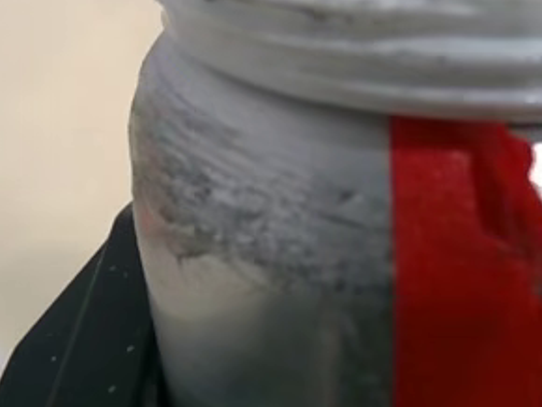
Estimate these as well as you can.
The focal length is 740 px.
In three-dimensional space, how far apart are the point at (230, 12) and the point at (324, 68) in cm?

0.8cm.

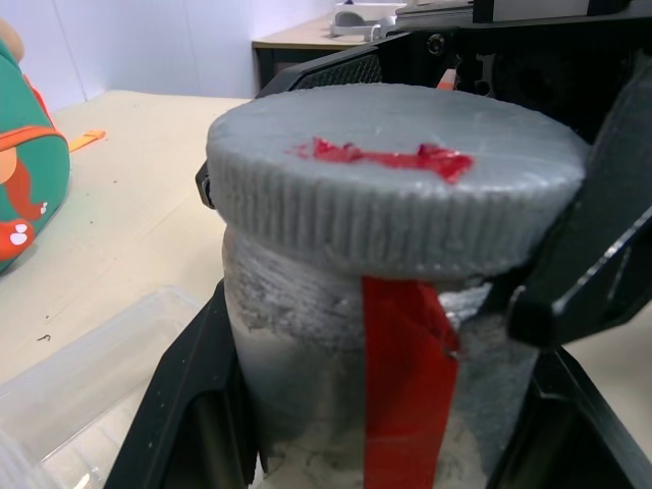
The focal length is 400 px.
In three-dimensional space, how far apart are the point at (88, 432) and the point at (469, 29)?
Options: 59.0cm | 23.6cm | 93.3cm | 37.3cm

23.6cm

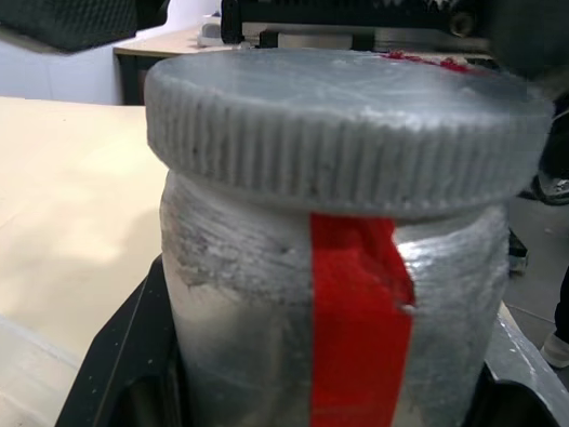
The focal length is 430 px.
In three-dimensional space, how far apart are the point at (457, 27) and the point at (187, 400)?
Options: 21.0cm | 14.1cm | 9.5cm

9.5cm

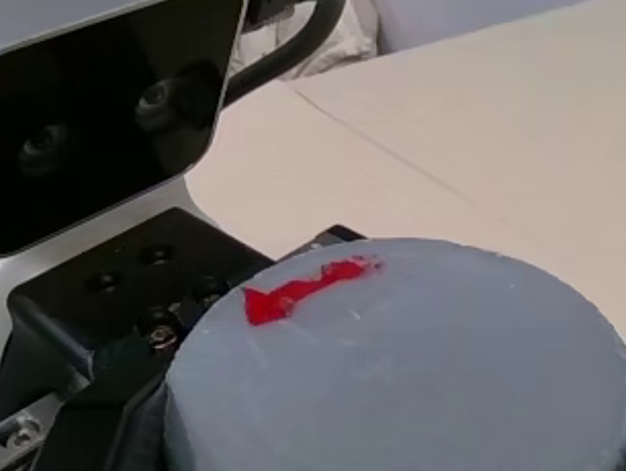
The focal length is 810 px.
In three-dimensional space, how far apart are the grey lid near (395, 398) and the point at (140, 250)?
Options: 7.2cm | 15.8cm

7.2cm

